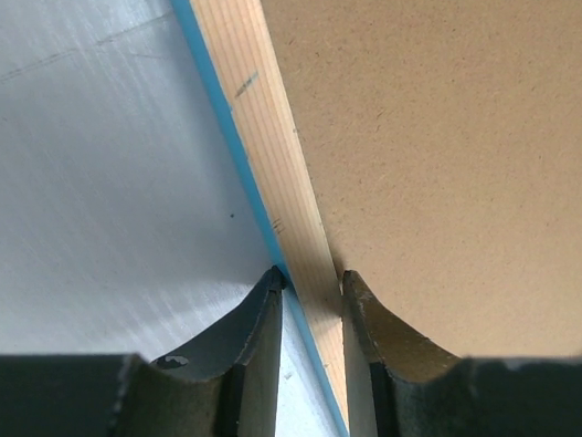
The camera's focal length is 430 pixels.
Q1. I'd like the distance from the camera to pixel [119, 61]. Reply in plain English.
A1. 10.0 cm from the camera.

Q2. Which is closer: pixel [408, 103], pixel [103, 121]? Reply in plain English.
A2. Pixel [103, 121] is closer.

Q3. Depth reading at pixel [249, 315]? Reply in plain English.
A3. 10.1 cm, roughly.

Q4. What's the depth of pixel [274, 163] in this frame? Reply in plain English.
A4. It's roughly 11.9 cm from the lens.

